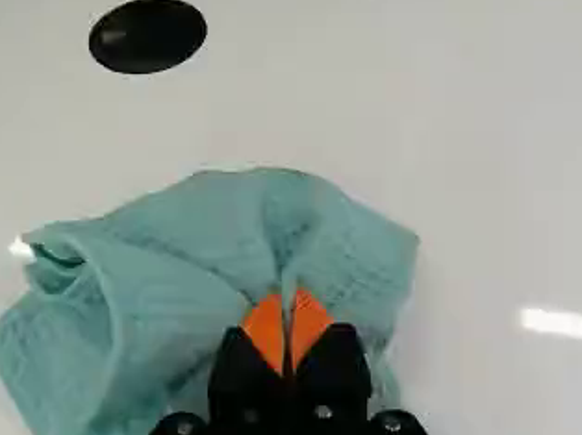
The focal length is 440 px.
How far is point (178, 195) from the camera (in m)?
0.21
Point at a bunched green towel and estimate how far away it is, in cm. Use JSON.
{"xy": [212, 260], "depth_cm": 19.9}
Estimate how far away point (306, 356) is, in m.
0.14
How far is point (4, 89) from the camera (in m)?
0.30
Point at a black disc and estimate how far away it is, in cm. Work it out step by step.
Position in the image: (145, 36)
Opposite edges: (89, 37), (206, 37)
Size in pixels = 206 - 89 = 117 px
Physical size ≈ 8.8 cm
Distance from the camera = focal length · physical size / size in pixels = 440 · 8.8 / 117 = 33.1 cm
